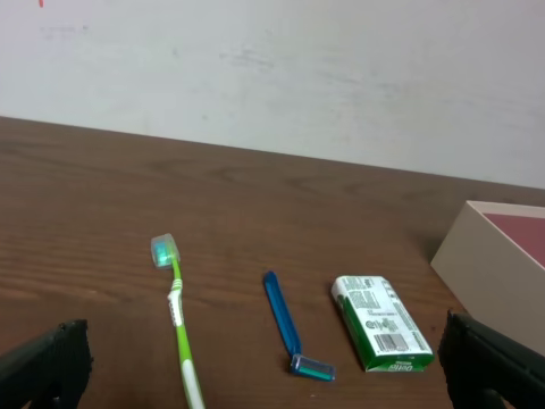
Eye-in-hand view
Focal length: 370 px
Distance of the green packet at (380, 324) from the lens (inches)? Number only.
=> 12.1
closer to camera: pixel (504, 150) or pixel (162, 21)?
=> pixel (162, 21)
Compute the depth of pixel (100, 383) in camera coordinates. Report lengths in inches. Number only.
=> 9.4
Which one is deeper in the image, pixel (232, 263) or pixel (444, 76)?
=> pixel (444, 76)
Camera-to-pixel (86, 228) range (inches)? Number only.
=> 14.3
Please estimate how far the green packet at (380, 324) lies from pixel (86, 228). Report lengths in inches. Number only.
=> 11.5
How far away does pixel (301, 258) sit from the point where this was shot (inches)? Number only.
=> 15.9
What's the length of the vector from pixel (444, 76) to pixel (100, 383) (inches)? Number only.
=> 24.7
